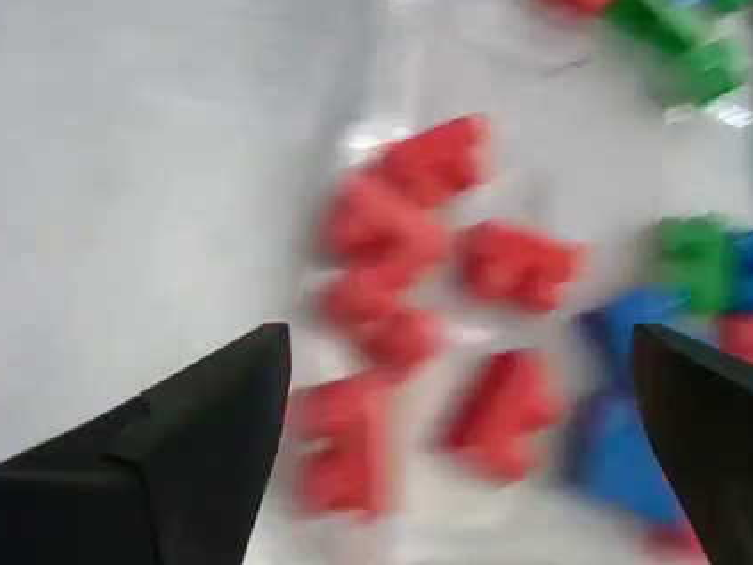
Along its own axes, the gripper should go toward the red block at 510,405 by 0.04 meters right and 0.12 meters down.
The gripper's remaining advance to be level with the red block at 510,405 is 0.16 meters.
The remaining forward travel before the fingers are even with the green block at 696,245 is 0.27 meters.
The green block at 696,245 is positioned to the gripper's right.
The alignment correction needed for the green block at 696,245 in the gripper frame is 0.18 meters right and 0.07 meters down.
